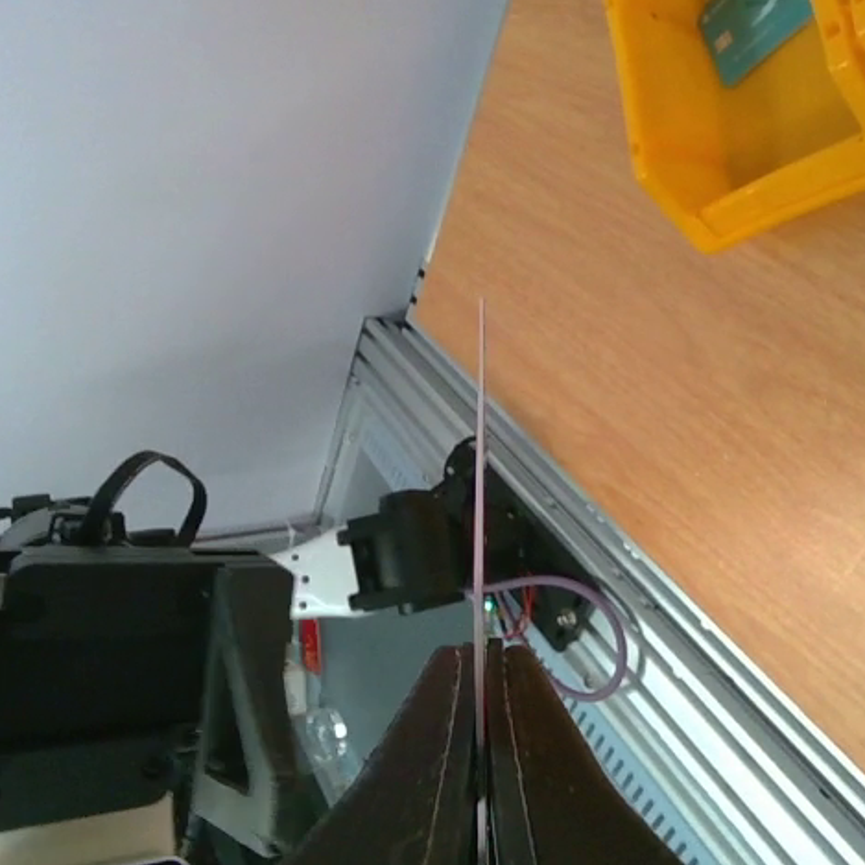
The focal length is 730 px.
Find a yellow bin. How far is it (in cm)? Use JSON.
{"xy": [738, 159], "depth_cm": 43.3}
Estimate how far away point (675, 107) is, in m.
0.42
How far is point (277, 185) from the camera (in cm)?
65.0
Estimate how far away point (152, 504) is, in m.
0.78
